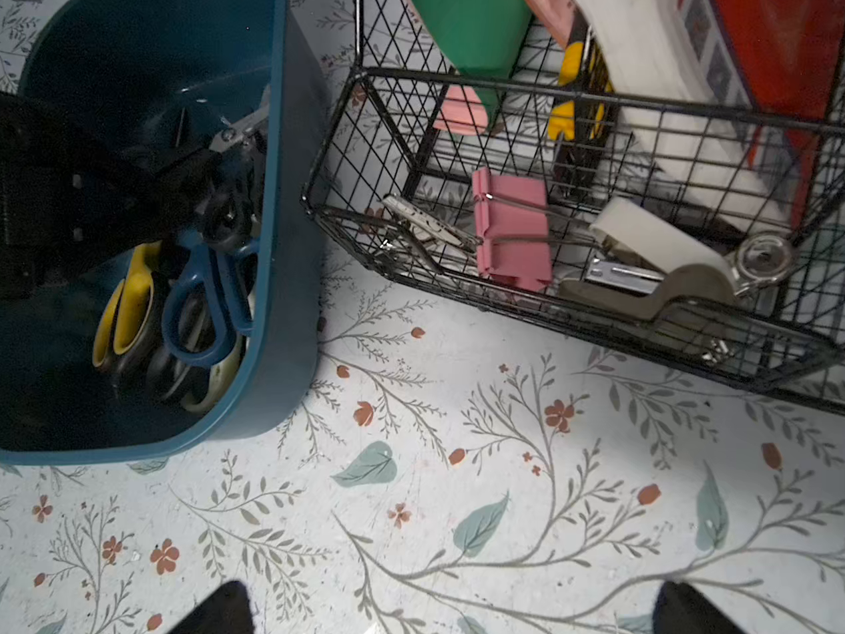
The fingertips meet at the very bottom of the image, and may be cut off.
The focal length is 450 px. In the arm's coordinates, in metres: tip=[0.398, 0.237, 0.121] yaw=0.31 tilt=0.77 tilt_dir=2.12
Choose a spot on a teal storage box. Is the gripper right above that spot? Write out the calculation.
Teal storage box: at (179, 33)
Going straight down, the gripper lands at: (520, 545)
Gap right in the image ≈ -0.184 m
Gap up in the image ≈ 0.259 m
Image right, in the arm's axes = (cos(yaw), sin(yaw)) = (cos(0.31), sin(0.31)) = (0.952, 0.305)
Image up, in the arm's axes = (-sin(yaw), cos(yaw)) = (-0.305, 0.952)
Move = gap right * image right + gap up * image up = -0.184 * (0.952, 0.305) + 0.259 * (-0.305, 0.952) = (-0.254, 0.190) m
Target = tip + move = (0.398, 0.237) + (-0.254, 0.190) = (0.144, 0.427) m
Length of the move = sqrt((-0.254)^2 + 0.190^2) = 0.317 m
Lined up (within 0.02 m)? 0.317 >= 0.02, so no
